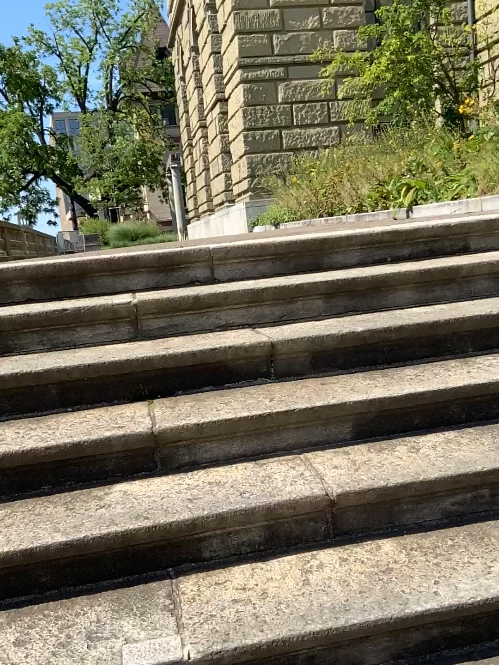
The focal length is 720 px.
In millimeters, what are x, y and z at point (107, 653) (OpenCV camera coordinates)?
(-281, 634, 1397)

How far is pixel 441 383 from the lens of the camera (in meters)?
2.13

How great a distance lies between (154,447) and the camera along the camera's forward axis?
6.50 ft

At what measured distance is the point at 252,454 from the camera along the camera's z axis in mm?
1998

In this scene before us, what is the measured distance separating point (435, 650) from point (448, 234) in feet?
6.06

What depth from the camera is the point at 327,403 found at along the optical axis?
2.06 metres

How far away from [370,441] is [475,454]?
29cm

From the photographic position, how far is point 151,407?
207 cm

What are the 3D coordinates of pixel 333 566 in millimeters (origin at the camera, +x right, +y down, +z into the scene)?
(194, 539, 1630)

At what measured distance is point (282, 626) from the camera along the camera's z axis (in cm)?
141

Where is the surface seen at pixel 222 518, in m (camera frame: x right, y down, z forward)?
(-0.07, 0.44, 1.69)

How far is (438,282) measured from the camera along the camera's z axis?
270 cm

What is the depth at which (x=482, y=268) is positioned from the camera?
108 inches

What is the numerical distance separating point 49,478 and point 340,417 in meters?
0.83

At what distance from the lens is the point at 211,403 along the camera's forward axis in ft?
6.75
